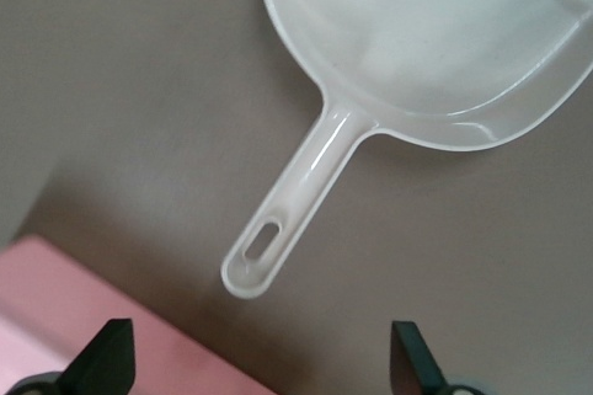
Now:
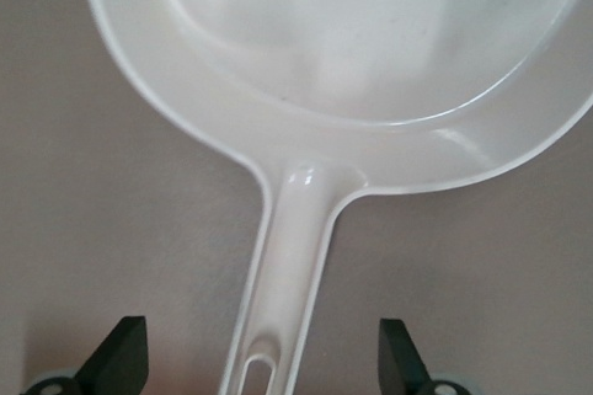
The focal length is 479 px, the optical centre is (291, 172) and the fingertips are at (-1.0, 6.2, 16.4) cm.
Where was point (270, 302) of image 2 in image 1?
[292, 189]
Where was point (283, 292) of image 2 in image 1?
[302, 187]
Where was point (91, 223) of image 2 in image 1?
[151, 106]
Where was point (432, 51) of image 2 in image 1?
[442, 70]
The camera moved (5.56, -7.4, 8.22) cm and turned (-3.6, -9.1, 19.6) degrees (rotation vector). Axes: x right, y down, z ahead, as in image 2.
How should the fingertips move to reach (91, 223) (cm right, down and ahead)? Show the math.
Match in image 1: (151, 106)
Lens distortion: small
Without the rotation = (151, 106) rotated by (3.6, 9.1, -19.6) degrees = (210, 115)
Parallax in x = 210 - 91 = 119 px
Pixels from centre = 210 - 291 = -81 px
Depth = (focal length × move right - pixels from centre × move ahead) / parallax = (479 × 5.56 - (-81) × 8.22) / 119 = (2663.24 - (-665.82)) / 119 = 3329.06 / 119 = 28.0 cm
Right of the camera = (x - centre x) × depth / focal length = (91 - 291) × 28.0 / 479 = -11.7 cm
Down from the camera = (y - centre y) × depth / focal length = (223 - 172) × 28.0 / 479 = 3.0 cm
From the fingertips = (right, down, depth) - fingertips = (-11.7, 3.0, 28.0) - (-1.0, 6.2, 16.4) = (-10.7, -3.2, 11.6) cm
If I closed now, would that point be between the fingertips? no
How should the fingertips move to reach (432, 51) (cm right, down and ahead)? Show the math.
Match in image 1: (442, 70)
Lens distortion: small
Without the rotation = (442, 70) rotated by (3.6, 9.1, -19.6) degrees = (480, -31)
Parallax in y = -31 - 51 = -82 px
Pixels from centre = -31 - 172 = -203 px
Depth = (focal length × move down - pixels from centre × move ahead) / parallax = (479 × (-7.4) - (-203) × 8.22) / (-82) = (-3544.6 - (-1668.66)) / (-82) = -1875.94 / (-82) = 22.9 cm
Right of the camera = (x - centre x) × depth / focal length = (432 - 291) × 22.9 / 479 = 6.7 cm
Down from the camera = (y - centre y) × depth / focal length = (51 - 172) × 22.9 / 479 = -5.8 cm
From the fingertips = (right, down, depth) - fingertips = (6.7, -5.8, 22.9) - (-1.0, 6.2, 16.4) = (7.7, -12.0, 6.5) cm
If I closed now, would that point be between the fingertips? no
